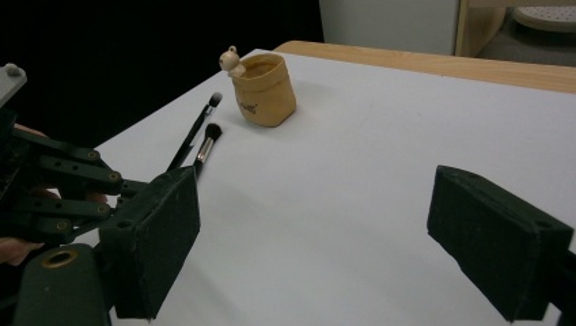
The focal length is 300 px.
Edge to edge, how wide is the cup?
About 2.9 inches
Please tell me how long the cup is.
About 4.1 inches
depth of the cup
About 14.5 inches
